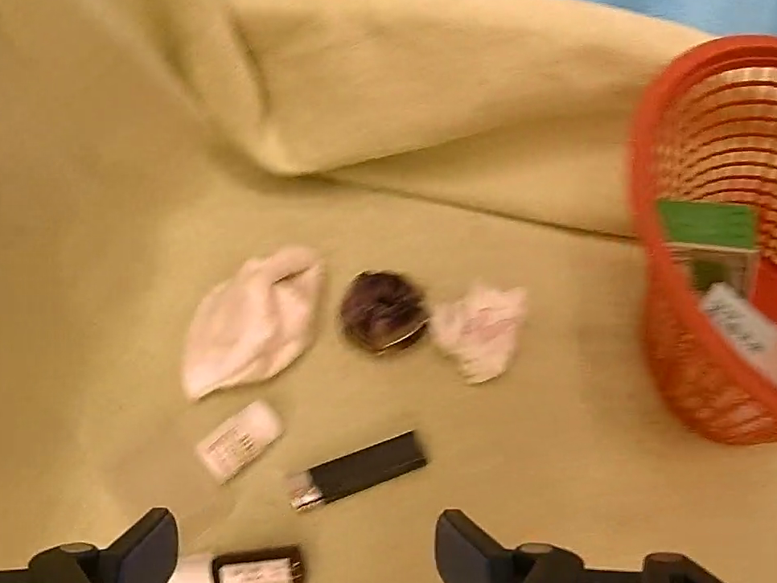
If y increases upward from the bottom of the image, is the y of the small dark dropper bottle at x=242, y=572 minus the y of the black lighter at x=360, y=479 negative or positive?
negative

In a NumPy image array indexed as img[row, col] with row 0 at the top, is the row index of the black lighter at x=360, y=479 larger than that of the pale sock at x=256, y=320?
yes

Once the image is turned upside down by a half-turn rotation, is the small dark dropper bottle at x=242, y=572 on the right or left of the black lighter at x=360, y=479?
right

